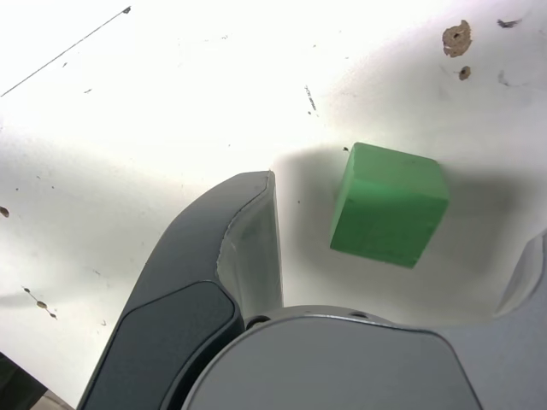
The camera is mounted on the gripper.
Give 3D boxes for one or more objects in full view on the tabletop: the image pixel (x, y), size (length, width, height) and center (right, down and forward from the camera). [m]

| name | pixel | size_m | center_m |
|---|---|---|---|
| green cube | [390, 204] | [0.042, 0.040, 0.038] | [0.052, -0.003, 0.161] |

